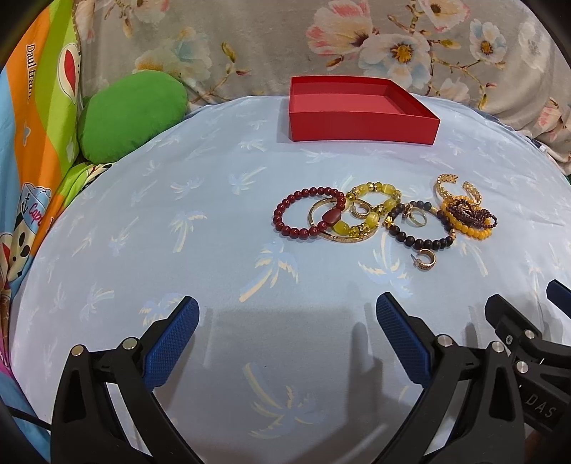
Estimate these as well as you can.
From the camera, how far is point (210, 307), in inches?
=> Its depth is about 5.5in.
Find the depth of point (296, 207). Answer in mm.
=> 201mm or so.
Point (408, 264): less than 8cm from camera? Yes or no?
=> No
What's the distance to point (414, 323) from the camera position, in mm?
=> 76mm.
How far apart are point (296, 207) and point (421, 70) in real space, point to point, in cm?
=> Looks like 62.0cm.
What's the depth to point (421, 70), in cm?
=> The camera is 41.0cm from point (421, 70).
